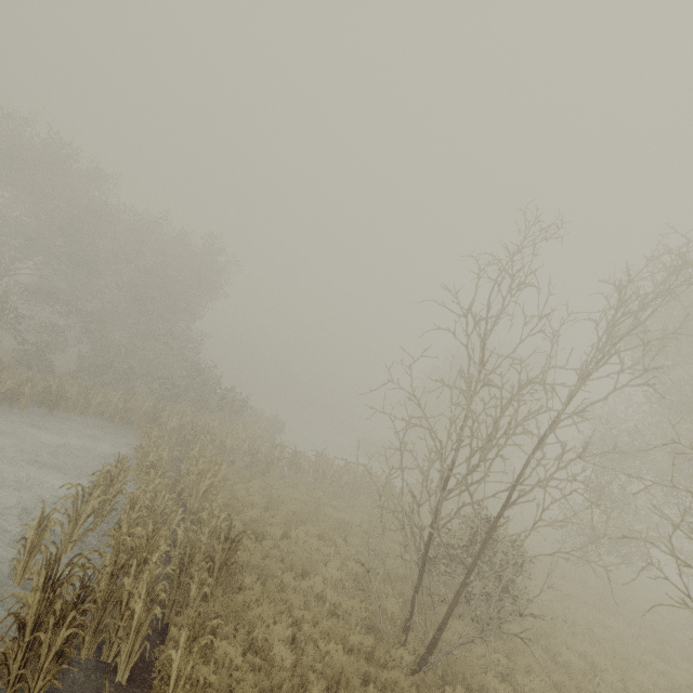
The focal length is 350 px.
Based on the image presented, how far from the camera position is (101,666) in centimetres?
550

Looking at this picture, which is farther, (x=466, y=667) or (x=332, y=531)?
(x=332, y=531)

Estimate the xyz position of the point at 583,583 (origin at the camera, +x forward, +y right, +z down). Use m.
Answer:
(16.77, 11.45, 11.45)

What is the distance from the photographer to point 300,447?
3259cm

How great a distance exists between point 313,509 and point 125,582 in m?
10.1

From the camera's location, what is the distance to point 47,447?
1355cm

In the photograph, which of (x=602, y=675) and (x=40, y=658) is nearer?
(x=40, y=658)

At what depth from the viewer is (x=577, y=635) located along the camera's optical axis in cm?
1143

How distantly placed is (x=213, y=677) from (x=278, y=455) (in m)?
14.3

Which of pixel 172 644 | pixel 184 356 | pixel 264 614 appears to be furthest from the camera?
pixel 184 356

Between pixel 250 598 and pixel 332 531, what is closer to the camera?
pixel 250 598

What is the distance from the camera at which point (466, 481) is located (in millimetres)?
7895

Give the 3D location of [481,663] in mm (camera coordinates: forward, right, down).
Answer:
(7875, 3064, 7198)

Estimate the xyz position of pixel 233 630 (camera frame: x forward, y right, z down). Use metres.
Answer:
(6.51, -2.13, 5.34)

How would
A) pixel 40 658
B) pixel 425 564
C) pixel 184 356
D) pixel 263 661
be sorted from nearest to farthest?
pixel 40 658 → pixel 263 661 → pixel 425 564 → pixel 184 356

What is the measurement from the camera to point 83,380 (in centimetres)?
2705

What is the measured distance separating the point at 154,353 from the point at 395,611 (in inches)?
975

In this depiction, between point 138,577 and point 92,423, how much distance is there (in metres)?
16.3

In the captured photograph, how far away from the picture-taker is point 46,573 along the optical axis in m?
5.02

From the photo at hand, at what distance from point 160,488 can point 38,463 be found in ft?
19.5

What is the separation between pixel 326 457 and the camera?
19844mm
